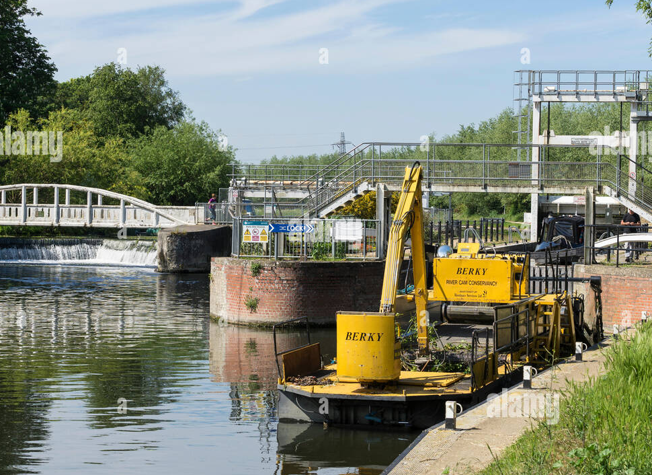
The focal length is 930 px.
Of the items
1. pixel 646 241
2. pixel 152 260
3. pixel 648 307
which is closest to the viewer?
pixel 648 307

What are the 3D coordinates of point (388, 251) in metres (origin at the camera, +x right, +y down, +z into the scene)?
(1.31, 0.30, 19.42)

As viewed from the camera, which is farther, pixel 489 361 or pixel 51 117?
pixel 51 117

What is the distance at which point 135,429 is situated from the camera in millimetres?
17651

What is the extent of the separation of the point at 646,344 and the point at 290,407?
7015mm

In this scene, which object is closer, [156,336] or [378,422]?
[378,422]

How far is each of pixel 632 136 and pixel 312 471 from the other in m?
38.3

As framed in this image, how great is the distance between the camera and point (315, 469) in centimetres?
1547

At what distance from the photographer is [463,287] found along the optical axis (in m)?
22.2

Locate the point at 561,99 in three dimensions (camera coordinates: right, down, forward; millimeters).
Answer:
(12721, -7417, 50678)

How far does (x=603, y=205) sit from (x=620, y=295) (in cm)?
2615

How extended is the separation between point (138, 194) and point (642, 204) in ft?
165

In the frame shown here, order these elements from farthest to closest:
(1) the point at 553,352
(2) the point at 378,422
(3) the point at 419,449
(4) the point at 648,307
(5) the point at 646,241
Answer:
(5) the point at 646,241 → (4) the point at 648,307 → (1) the point at 553,352 → (2) the point at 378,422 → (3) the point at 419,449

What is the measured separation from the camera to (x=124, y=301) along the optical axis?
39429 millimetres

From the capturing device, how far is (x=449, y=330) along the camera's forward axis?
76.3 ft

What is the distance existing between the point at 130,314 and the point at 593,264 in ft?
55.9

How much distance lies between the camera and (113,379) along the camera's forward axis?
74.2 feet

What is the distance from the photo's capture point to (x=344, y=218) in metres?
33.0

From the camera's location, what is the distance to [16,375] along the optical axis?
73.9 ft

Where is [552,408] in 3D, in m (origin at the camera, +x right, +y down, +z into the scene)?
(3.18, 2.39, 13.05)

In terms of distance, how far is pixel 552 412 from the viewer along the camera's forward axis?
508 inches

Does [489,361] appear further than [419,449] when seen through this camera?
Yes

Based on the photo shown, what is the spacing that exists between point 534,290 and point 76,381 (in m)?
15.7
